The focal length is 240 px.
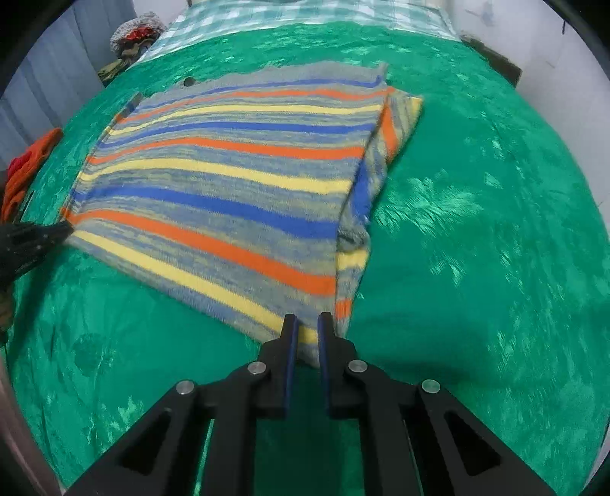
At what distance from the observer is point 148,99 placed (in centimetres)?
23.3

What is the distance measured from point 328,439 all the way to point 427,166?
6.64 inches

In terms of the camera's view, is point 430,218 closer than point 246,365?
No

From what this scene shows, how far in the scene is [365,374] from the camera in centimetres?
7.0

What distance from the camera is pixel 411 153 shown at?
141 mm

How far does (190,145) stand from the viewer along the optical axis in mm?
155

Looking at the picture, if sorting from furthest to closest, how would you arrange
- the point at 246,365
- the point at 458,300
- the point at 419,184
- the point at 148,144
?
the point at 148,144, the point at 419,184, the point at 458,300, the point at 246,365

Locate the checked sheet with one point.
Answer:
(305, 16)

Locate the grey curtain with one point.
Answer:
[57, 69]

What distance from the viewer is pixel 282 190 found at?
0.428 feet

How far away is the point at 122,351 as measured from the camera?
104 mm

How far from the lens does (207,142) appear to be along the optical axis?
0.155 meters

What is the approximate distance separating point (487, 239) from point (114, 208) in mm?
271

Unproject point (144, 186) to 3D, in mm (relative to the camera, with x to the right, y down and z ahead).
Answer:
(-131, -60, 147)

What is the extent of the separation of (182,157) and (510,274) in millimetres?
237

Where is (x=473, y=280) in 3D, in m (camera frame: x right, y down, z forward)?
(0.087, 0.010, 0.102)

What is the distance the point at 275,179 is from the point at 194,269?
0.070 m

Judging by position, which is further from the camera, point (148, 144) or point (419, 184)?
point (148, 144)

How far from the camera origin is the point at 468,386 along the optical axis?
8.3cm
